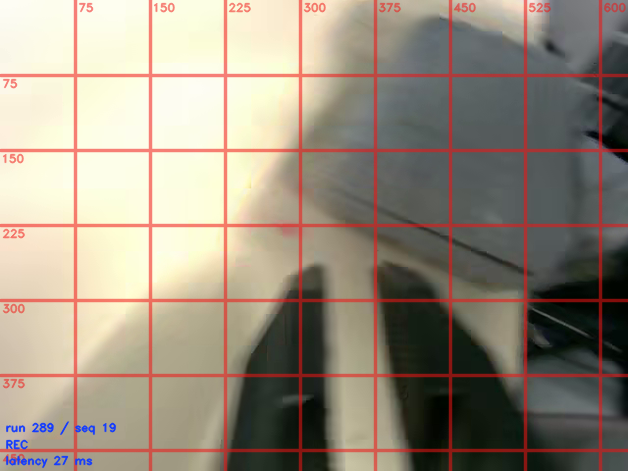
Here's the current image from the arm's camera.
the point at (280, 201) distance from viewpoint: 8 inches
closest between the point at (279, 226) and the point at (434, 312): the point at (434, 312)
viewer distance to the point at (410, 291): 3 inches
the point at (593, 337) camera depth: 33 inches
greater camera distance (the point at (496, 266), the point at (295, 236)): the point at (295, 236)
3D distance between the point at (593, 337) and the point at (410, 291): 39 inches
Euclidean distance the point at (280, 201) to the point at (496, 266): 4 inches
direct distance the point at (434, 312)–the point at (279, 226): 5 inches
